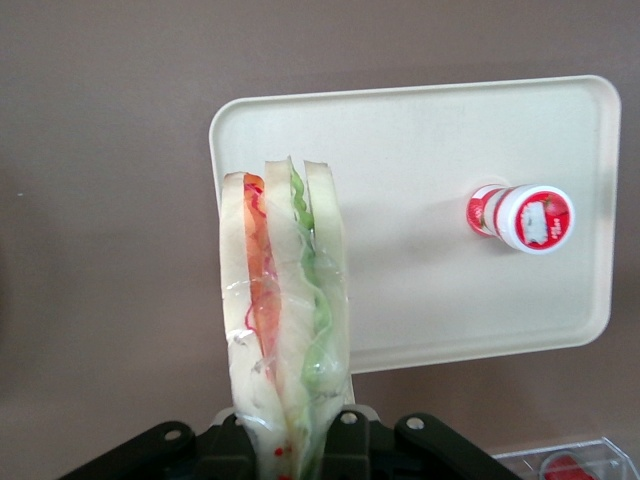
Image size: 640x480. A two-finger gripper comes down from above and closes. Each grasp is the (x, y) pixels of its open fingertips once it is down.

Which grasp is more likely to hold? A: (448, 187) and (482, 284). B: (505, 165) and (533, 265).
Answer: B

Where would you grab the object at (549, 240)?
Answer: [[509, 260], [531, 172]]

